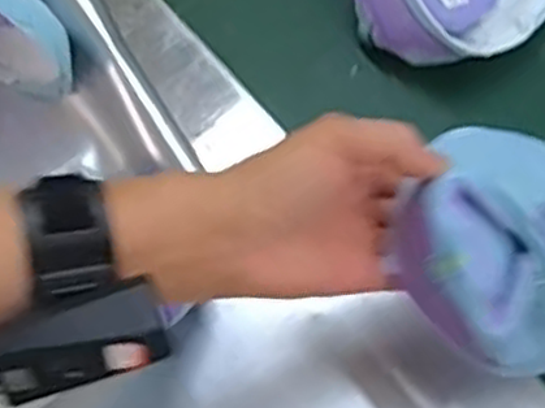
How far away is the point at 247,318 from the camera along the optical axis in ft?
1.805

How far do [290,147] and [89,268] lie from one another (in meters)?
0.103

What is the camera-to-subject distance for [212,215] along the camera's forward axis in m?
0.404

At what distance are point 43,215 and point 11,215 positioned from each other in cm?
1.3

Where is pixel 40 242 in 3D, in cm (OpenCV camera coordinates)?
(-9.3, 1.6, 37.8)

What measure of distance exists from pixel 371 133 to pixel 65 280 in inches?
5.91

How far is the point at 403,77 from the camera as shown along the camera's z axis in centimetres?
65.6

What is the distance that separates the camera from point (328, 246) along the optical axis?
0.431 meters

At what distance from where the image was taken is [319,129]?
411 mm

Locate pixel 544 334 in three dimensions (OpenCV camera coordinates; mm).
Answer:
(136, 65, 432)

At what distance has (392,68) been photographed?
0.661 m

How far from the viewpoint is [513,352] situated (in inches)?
16.98

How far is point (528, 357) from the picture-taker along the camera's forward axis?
17.27 inches

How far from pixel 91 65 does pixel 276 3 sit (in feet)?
0.564

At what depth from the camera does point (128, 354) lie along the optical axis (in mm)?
357

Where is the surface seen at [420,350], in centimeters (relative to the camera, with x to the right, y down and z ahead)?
(9.1, 8.9, 53.5)

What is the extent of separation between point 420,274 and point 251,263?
0.261 feet
